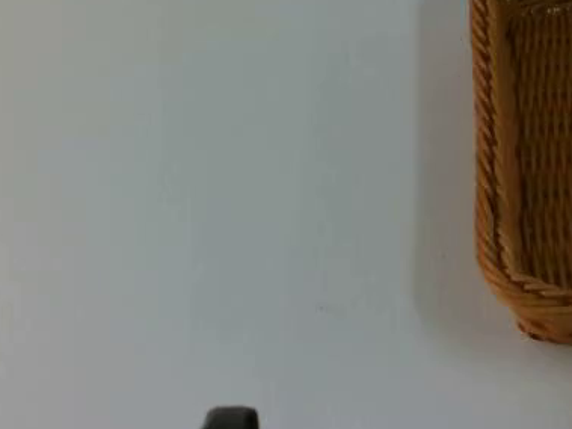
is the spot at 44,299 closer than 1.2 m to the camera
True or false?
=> true
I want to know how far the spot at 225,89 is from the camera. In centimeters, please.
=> 56.7 cm
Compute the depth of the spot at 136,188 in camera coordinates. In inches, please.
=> 20.4 in
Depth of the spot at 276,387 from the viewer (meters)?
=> 0.438 m
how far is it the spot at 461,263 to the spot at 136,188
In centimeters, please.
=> 18.3 cm
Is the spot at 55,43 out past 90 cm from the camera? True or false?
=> false
